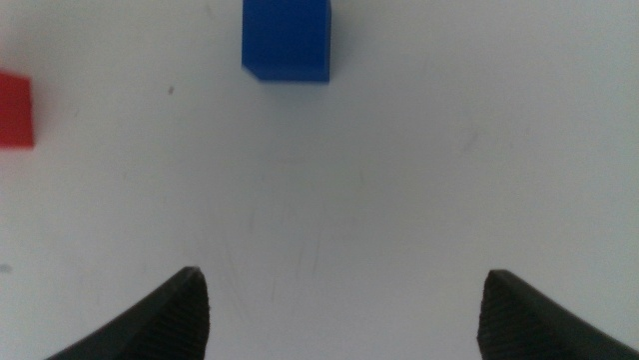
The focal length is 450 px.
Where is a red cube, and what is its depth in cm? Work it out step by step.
Position in the image: (16, 125)
Edges: (16, 76), (16, 147)
Span in the image = 147 - 76 = 71 px
Actual span ≈ 4.9 cm
Depth = focal length · actual span / span in the image = 450 · 4.9 / 71 = 31.1 cm
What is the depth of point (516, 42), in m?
0.303
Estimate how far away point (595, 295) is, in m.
0.304
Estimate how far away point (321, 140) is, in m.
0.314
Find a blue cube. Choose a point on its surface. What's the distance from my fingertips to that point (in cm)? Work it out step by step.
Where the fingertips would meet: pixel (344, 299), depth ≈ 11.9 cm
Blue cube: pixel (285, 24), depth ≈ 25.1 cm
Forward = object depth - fingertip depth = 25.1 - 11.9 = 13.2 cm
Right of the fingertips ≈ -2.6 cm
Down from the fingertips ≈ -11.7 cm
Straight-line distance = √(forward² + right² + down²) = √(13.2² + (-2.6)² + (-11.7)²) = 17.8 cm
